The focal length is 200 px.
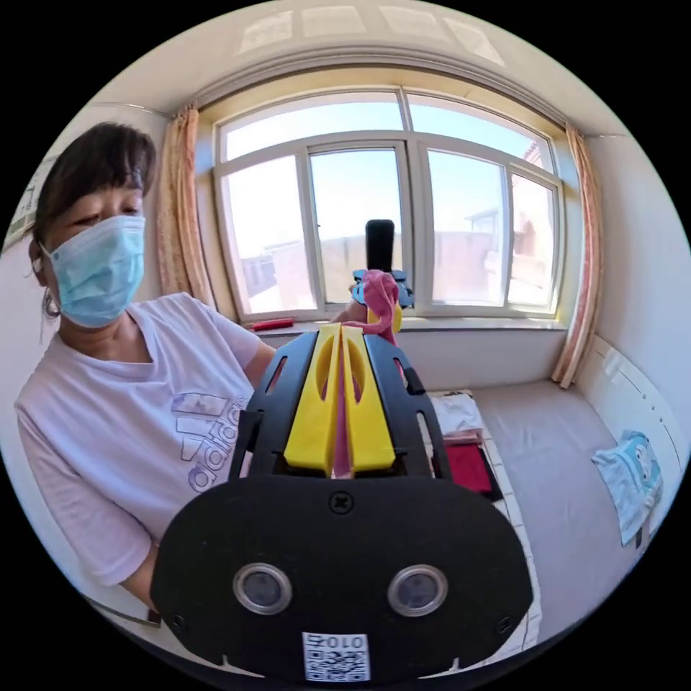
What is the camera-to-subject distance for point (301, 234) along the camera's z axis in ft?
4.835

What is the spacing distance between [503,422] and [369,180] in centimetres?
212.4

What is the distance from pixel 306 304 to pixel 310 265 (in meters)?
0.352

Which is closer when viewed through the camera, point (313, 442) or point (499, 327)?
point (313, 442)

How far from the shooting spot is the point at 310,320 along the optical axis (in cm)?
166.3

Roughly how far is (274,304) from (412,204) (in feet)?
4.783

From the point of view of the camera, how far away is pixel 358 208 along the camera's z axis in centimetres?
133.8

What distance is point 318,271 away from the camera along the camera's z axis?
5.177ft

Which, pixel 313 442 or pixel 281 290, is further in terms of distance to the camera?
pixel 281 290

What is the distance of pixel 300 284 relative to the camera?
1.679 m

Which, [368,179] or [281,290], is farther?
[281,290]

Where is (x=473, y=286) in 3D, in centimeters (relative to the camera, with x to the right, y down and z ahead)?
(111.7, -55.3, 147.5)

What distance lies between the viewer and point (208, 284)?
1337 millimetres

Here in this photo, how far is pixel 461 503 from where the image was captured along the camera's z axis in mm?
41

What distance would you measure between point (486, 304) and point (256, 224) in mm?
2119

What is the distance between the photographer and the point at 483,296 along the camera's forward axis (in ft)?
4.920

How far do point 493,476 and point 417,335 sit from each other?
104.6cm

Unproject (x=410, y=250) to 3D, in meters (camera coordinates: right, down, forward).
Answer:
(0.517, -0.777, 1.398)

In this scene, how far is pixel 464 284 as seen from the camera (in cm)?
148.2

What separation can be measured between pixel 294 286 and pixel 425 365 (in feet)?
4.174

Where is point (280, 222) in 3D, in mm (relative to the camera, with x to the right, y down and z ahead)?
(-536, -1066, 1433)
